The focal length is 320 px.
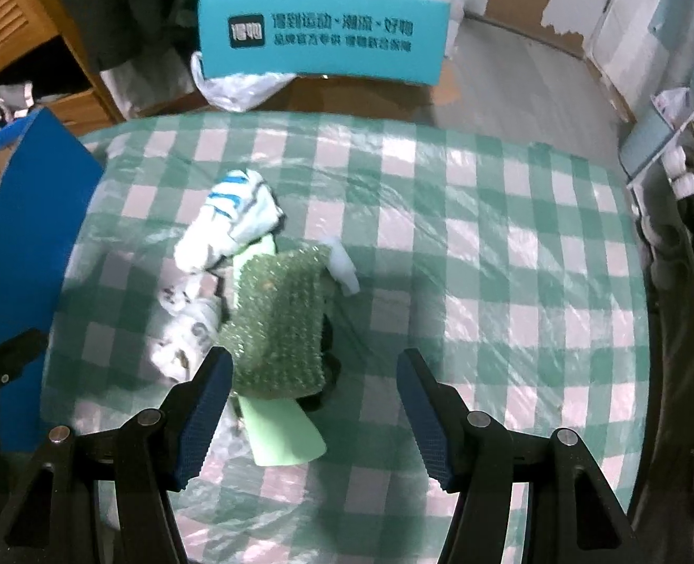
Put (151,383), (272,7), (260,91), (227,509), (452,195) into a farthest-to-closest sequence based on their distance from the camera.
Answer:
(260,91)
(272,7)
(452,195)
(151,383)
(227,509)

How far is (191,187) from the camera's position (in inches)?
10.54

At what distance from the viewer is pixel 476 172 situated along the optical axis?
0.903ft

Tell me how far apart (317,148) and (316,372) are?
0.662 feet

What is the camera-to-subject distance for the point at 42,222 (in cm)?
18.7

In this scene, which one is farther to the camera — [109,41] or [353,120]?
[109,41]

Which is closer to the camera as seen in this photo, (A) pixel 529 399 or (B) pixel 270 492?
(B) pixel 270 492

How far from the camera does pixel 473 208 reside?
0.272 m

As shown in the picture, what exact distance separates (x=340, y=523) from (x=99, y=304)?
26.6cm

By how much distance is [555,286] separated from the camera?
0.830ft

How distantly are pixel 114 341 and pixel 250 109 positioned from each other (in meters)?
0.370

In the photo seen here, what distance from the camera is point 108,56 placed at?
347 millimetres

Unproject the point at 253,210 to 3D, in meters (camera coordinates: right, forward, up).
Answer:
(-0.069, 0.230, 0.053)

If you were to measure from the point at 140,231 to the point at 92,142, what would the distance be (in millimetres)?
171

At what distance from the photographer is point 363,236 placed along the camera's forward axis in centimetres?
26.7

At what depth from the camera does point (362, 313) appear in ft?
0.821

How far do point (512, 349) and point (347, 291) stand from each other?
14.8 centimetres

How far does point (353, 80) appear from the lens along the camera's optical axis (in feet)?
1.342

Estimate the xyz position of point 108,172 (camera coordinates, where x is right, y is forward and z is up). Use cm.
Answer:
(-24.7, 25.7, 11.4)

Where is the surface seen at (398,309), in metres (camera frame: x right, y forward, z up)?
(0.041, 0.252, -0.021)

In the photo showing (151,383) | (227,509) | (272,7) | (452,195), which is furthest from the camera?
(272,7)

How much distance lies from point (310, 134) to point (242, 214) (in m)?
0.111

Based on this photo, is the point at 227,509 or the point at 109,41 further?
the point at 109,41
